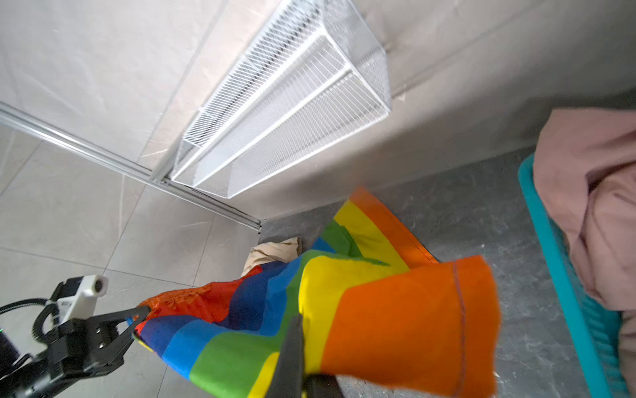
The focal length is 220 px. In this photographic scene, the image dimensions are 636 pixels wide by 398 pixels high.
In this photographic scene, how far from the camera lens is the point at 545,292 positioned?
31.8 centimetres

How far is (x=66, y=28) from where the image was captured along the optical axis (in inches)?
13.66

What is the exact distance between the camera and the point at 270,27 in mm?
282

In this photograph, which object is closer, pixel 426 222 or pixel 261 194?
pixel 426 222

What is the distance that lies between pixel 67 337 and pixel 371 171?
0.606m

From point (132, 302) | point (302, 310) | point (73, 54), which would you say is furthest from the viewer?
point (132, 302)

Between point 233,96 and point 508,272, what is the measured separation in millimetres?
526

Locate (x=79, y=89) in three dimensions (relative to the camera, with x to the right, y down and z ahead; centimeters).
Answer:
(-46.4, -21.1, 45.8)

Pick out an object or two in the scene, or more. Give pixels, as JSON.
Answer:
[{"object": "dusty pink shorts", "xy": [592, 206]}]

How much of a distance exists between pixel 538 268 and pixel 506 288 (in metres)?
0.049

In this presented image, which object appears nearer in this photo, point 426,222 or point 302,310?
point 302,310

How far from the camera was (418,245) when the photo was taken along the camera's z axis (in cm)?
46.1

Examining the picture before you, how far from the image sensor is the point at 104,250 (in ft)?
2.100

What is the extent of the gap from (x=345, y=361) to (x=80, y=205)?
84.4 cm

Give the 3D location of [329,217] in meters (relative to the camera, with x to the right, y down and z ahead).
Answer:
(0.073, 0.051, 0.675)

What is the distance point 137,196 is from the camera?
28.40 inches

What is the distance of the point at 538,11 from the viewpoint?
0.859 ft

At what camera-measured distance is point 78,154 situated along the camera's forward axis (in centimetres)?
63.6
